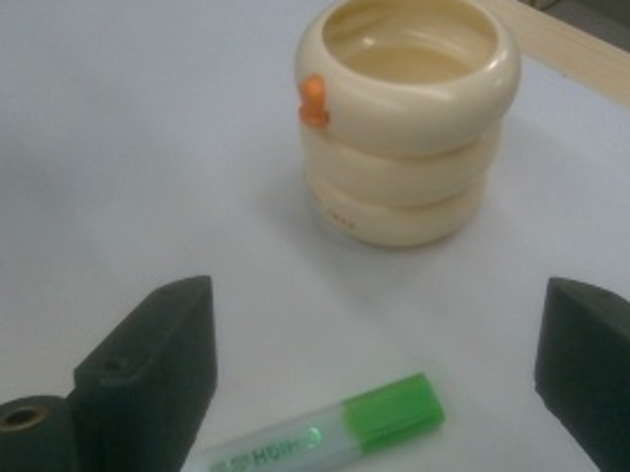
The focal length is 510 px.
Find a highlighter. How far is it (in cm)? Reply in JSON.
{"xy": [311, 450], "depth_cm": 20.4}
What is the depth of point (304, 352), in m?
0.244
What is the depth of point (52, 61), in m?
0.383
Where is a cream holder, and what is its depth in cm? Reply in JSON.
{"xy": [408, 123], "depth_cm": 20.3}
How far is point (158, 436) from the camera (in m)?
0.071
